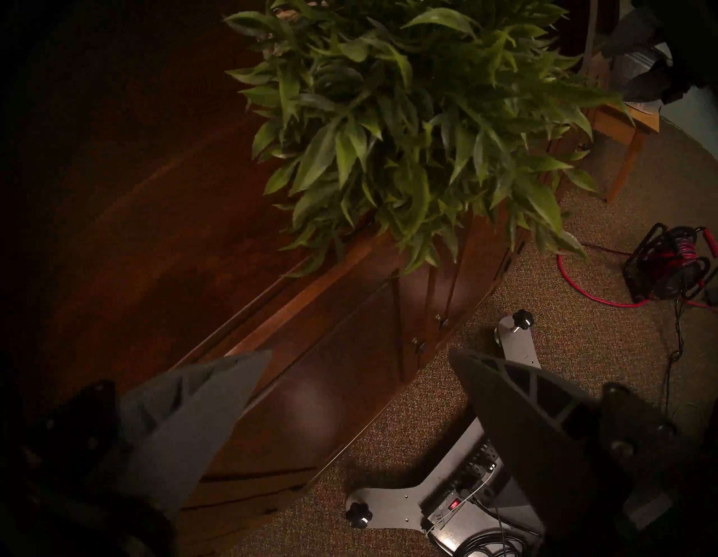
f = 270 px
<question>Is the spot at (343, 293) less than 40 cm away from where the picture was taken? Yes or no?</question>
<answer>yes</answer>
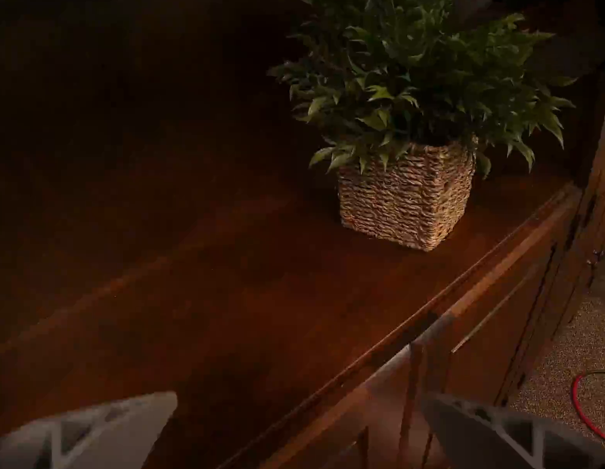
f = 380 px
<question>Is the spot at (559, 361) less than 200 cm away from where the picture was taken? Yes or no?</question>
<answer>yes</answer>
